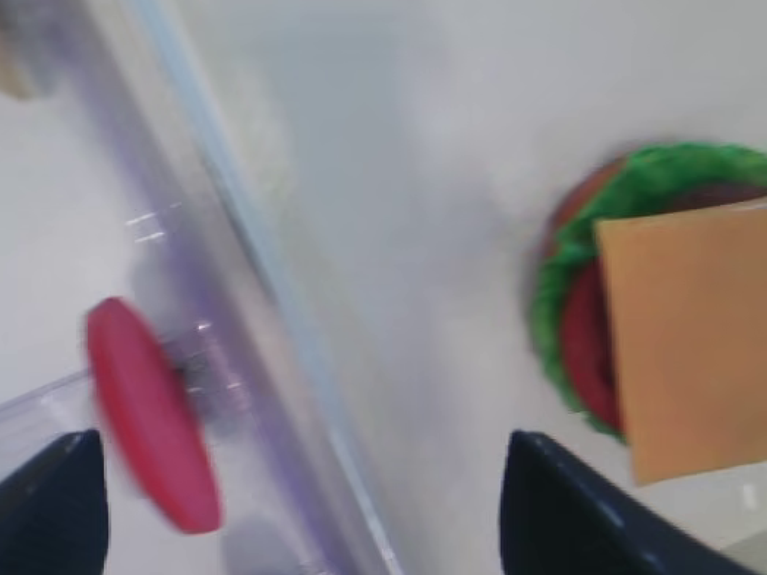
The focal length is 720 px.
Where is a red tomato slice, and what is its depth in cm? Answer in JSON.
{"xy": [151, 414], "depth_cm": 21.3}
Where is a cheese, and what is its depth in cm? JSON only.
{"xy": [685, 350], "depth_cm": 22.3}
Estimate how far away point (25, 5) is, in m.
0.241
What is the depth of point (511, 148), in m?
0.263
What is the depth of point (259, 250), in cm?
26.0
